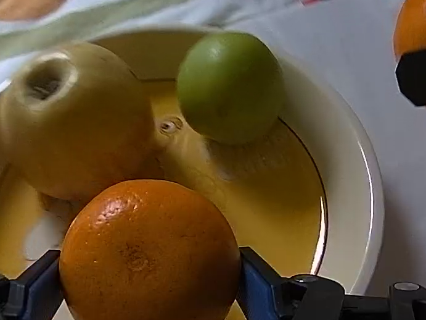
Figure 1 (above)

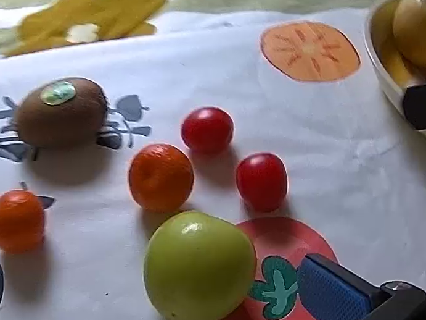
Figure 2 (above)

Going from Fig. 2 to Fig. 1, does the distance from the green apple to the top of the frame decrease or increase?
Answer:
decrease
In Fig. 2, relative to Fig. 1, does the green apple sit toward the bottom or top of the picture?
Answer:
bottom
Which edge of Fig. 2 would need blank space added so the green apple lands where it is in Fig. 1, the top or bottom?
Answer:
bottom
